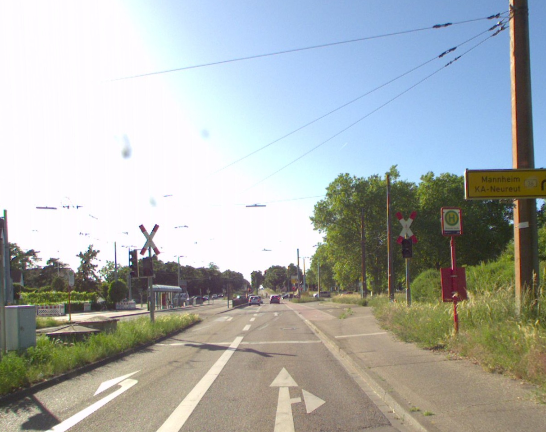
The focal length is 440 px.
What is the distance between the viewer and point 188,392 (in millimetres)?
6376

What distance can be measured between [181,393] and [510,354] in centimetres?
489

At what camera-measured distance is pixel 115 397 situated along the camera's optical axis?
20.1 feet

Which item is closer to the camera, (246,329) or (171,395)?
(171,395)

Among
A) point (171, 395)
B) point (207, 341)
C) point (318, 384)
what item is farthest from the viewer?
point (207, 341)

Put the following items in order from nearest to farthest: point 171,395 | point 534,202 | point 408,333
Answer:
1. point 171,395
2. point 408,333
3. point 534,202

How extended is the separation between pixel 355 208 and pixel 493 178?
146ft

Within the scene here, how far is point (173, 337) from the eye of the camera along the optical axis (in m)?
15.5

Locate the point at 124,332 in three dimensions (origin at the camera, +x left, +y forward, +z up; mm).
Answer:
(4431, 12652, -3426)

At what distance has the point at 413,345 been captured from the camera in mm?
9894

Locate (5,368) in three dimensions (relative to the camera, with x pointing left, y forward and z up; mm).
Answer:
(4210, 6556, -2352)

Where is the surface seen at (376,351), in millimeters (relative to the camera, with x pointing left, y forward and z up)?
(-2323, 9417, -2981)

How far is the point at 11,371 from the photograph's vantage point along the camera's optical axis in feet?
21.8

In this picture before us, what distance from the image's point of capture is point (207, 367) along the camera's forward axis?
28.6 ft

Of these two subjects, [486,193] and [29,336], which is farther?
[29,336]

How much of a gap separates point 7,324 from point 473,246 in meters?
59.0

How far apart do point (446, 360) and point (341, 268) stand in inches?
2136

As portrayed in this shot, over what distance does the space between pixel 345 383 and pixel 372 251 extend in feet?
161

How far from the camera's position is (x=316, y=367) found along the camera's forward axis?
846 cm

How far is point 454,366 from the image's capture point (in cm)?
704

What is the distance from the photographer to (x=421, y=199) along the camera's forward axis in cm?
5993

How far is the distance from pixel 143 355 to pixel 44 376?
12.1ft

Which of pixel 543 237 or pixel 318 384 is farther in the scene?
pixel 543 237
